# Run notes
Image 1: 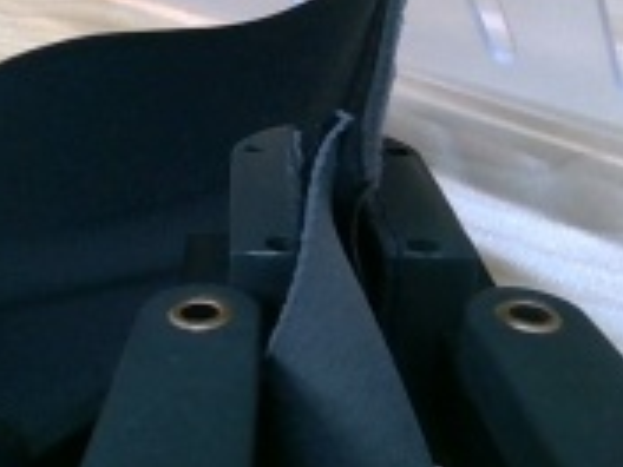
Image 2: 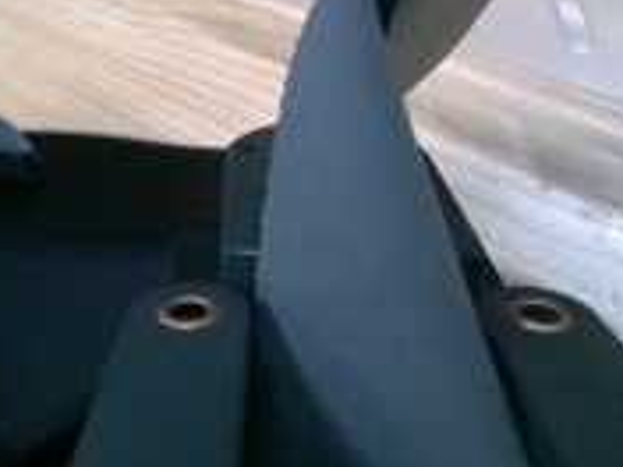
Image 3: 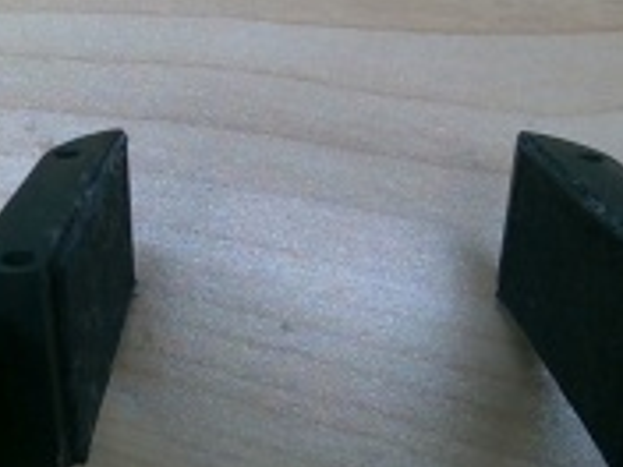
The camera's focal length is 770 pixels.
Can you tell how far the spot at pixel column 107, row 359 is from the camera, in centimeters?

8.5

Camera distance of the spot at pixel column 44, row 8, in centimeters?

13.1

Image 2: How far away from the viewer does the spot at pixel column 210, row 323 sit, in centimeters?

7.5

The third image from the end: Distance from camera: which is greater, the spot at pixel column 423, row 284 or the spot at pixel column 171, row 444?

spot at pixel column 423, row 284

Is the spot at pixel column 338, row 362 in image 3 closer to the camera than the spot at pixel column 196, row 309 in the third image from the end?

No

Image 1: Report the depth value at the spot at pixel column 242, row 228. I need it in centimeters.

9.2

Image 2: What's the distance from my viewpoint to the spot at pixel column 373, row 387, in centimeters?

7.2

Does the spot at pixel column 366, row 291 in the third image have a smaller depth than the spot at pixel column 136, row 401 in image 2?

No

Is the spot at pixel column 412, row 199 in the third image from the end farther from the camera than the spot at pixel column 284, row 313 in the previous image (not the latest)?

Yes

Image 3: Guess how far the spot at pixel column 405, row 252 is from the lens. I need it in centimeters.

11.8

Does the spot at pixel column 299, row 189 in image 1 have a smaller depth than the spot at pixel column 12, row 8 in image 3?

Yes

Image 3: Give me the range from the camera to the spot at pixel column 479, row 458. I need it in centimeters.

10.7

